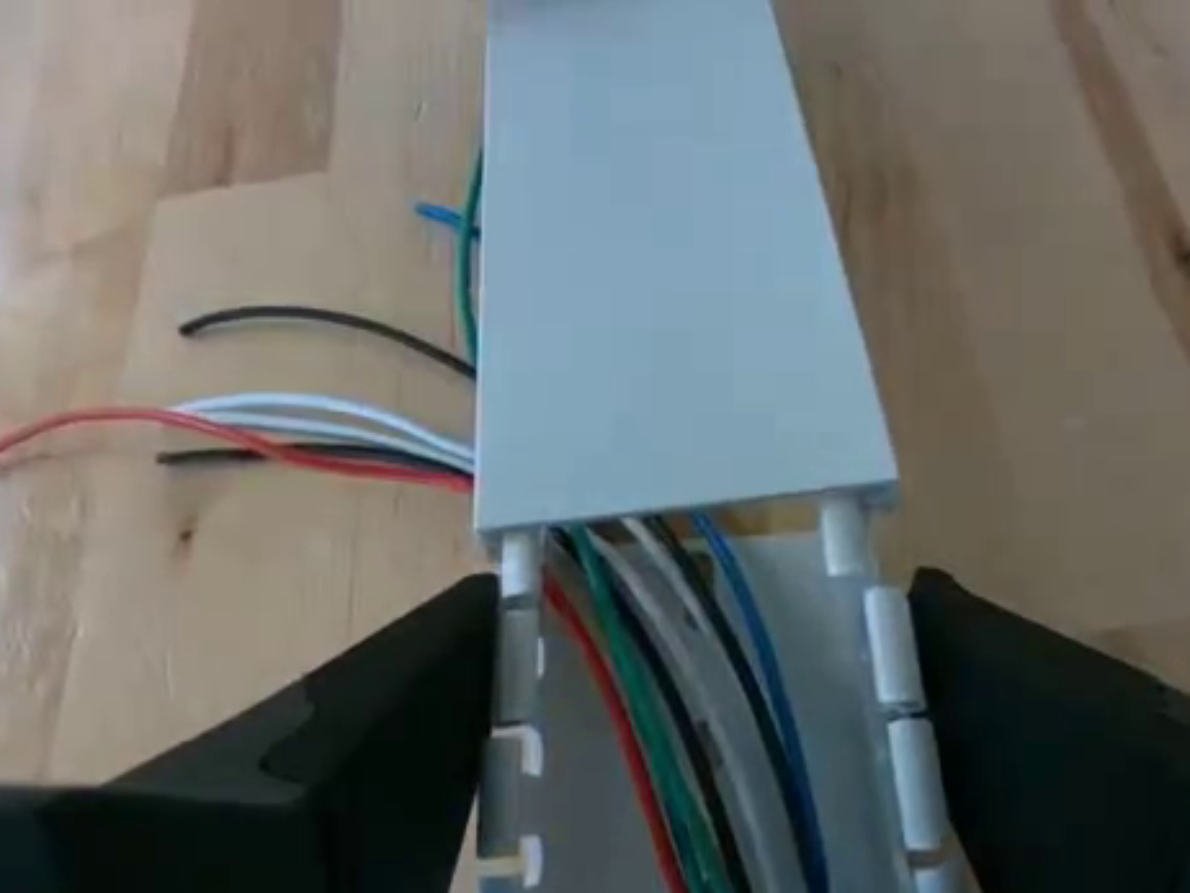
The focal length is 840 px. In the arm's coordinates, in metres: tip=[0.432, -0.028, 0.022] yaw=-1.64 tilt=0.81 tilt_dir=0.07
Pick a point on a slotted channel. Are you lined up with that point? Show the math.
Slotted channel: at (882, 675)
Where the gripper would land, going straight down: (700, 640)
Offset right in the image: about 0.021 m
Offset up in the image: about -0.011 m
Image right, in the arm's axes = (cos(yaw), sin(yaw)) = (cos(-1.64), sin(-1.64)) = (-0.069, -0.998)
Image up, in the arm's axes = (-sin(yaw), cos(yaw)) = (0.998, -0.069)
Move = offset right * image right + offset up * image up = 0.021 * (-0.069, -0.998) + (-0.011) * (0.998, -0.069) = (-0.012, -0.020) m
New position = tip + move = (0.432, -0.028) + (-0.012, -0.020) = (0.420, -0.048) m
Distance to move = sqrt((-0.012)^2 + (-0.020)^2) = 0.023 m
Lined up (within 0.02 m)? 0.023 >= 0.02, so no
